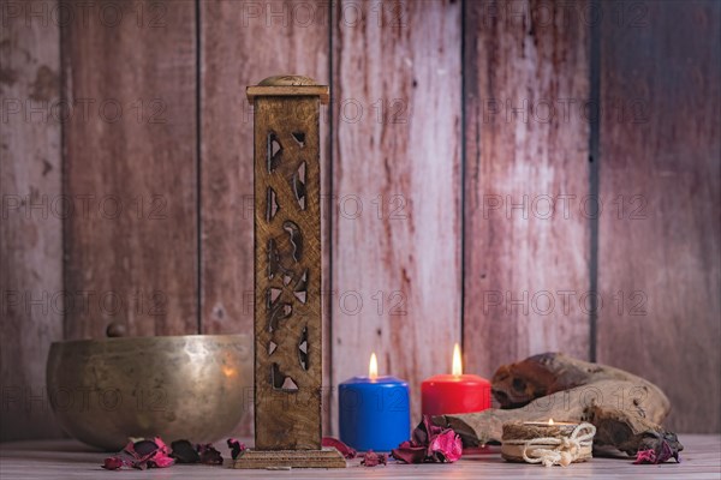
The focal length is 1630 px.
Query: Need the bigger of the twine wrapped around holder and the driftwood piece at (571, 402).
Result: I think the driftwood piece.
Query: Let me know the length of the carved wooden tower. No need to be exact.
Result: About 0.3 m, I think.
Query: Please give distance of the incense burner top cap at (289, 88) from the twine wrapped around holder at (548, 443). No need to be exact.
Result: It comes to 0.3 m.
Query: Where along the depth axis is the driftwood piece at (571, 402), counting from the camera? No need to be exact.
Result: I'd say 1.3 m.
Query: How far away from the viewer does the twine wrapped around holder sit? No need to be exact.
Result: 1.3 m or so.
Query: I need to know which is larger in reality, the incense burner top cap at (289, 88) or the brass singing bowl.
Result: That's the brass singing bowl.
